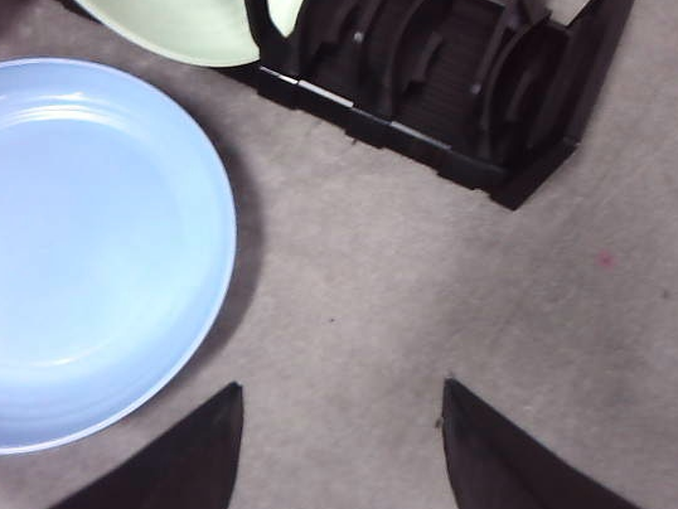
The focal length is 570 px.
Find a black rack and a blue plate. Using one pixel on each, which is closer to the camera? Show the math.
Black rack: at (445, 73), depth ≈ 33.6 cm
Blue plate: at (83, 227), depth ≈ 30.1 cm
Depths: 30.1 < 33.6
Closer: blue plate
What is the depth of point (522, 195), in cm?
31.0
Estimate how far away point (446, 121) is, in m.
0.318
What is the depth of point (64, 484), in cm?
27.5
